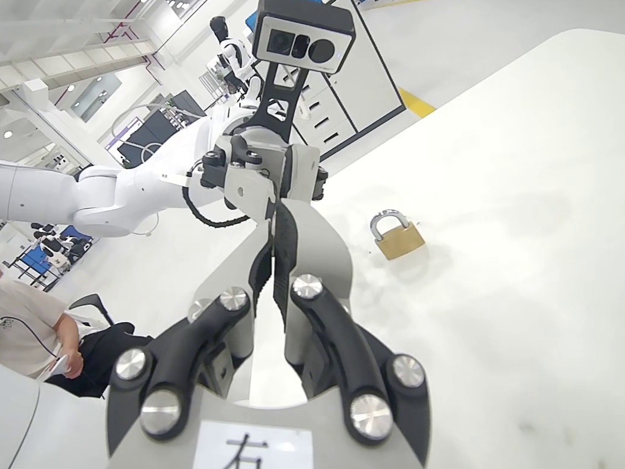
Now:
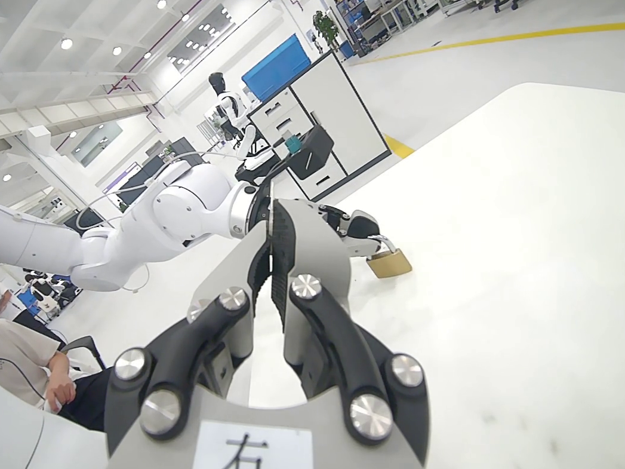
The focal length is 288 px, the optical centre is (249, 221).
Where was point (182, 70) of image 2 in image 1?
[182, 16]
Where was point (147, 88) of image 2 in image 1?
[145, 36]
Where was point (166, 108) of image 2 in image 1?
[166, 58]
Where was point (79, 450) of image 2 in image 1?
[77, 420]
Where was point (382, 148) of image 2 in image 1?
[397, 103]
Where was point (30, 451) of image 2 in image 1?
[25, 427]
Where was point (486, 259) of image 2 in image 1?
[521, 240]
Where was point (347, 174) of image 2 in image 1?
[357, 131]
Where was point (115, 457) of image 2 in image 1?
on the gripper
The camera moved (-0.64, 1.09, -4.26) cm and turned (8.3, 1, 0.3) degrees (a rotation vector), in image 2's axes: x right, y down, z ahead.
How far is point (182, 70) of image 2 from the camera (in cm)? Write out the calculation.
Same point in image 1: (182, 16)
Lens distortion: too large to triangulate
Depth by eye ≈ 568.5 cm
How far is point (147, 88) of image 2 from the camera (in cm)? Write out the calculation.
Same point in image 1: (145, 36)
Lens distortion: small
Without the rotation = (145, 36) rotated by (-8.3, -1, -0.3) degrees = (147, 90)
Shift in y = 90 - 88 = 2 px, too small to triangulate
Depth by eye ≈ 585.4 cm
